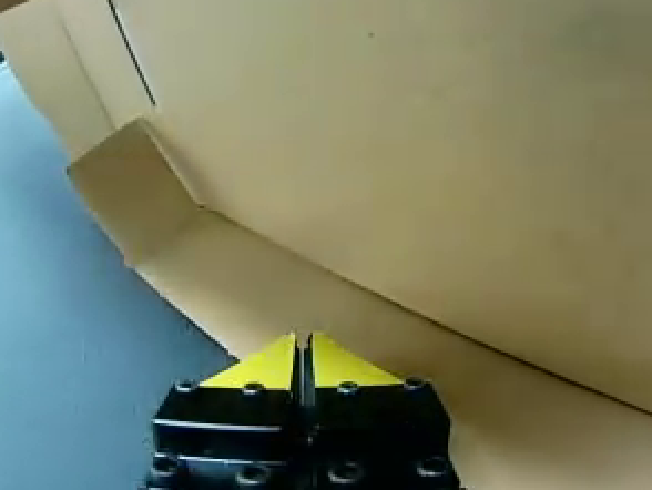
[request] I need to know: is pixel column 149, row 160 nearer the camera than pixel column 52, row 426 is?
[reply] no
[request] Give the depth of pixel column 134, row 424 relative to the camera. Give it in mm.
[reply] 112
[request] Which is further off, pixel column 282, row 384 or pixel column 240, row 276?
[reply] pixel column 240, row 276
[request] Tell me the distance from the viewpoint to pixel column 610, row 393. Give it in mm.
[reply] 89
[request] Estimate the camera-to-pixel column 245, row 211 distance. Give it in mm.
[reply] 150
